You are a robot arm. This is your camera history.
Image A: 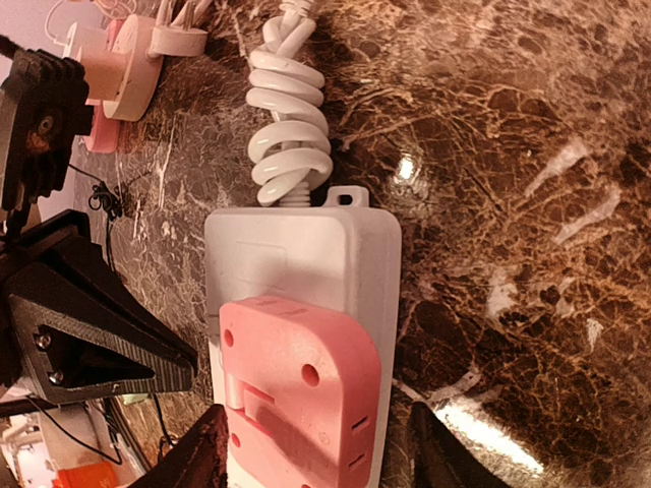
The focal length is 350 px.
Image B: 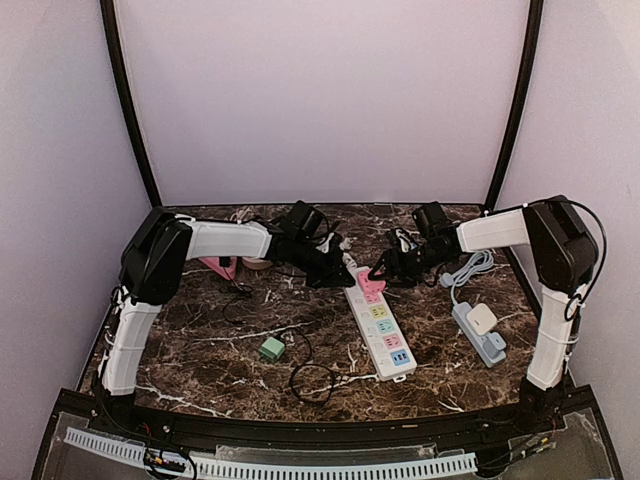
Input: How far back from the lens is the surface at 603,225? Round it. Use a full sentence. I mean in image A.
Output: Measured from the camera, the surface at 603,225 is 7 cm away.
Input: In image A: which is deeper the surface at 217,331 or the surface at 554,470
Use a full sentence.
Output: Ranking the surface at 217,331 and the surface at 554,470 by depth, the farther comes out as the surface at 217,331.
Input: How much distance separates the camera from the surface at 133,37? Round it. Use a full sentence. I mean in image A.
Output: From the lens, the surface at 133,37 is about 23 cm away.
